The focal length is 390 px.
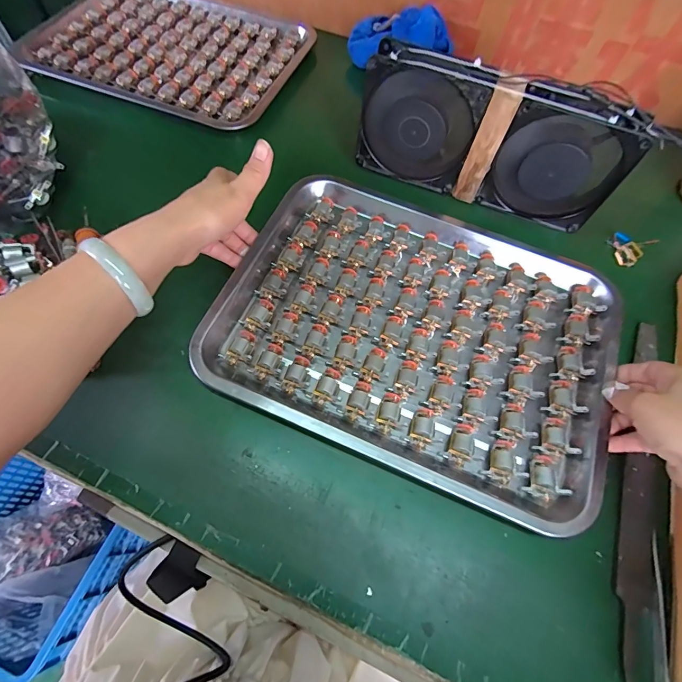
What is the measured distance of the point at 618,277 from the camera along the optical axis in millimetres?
546

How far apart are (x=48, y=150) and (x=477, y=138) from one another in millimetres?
430

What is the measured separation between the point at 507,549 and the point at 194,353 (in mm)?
293

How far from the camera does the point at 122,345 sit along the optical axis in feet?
1.147

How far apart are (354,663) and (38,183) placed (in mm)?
583

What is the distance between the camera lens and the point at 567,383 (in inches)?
13.29

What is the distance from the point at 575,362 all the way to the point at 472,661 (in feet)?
0.806

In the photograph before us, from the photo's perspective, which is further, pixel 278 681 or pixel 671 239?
pixel 671 239

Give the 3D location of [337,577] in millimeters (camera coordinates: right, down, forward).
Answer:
(-2, 169, 275)

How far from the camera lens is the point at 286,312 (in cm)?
36.0

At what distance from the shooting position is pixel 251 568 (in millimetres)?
276

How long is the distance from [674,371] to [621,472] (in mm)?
92

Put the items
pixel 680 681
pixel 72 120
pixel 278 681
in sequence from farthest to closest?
1. pixel 72 120
2. pixel 278 681
3. pixel 680 681

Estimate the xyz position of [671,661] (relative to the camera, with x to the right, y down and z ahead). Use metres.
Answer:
(0.219, 0.213, 0.256)

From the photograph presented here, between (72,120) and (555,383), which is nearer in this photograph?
(555,383)

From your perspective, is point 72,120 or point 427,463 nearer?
point 427,463

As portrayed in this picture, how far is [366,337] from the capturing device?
0.366m

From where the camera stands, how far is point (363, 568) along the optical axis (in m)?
0.278

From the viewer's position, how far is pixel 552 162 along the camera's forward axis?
0.387 m

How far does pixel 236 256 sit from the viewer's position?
37.8 cm

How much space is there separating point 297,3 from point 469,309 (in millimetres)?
563

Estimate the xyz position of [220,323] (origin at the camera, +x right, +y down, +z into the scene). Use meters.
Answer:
(-0.112, -0.016, 0.359)

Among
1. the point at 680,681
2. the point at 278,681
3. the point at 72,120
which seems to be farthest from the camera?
the point at 72,120
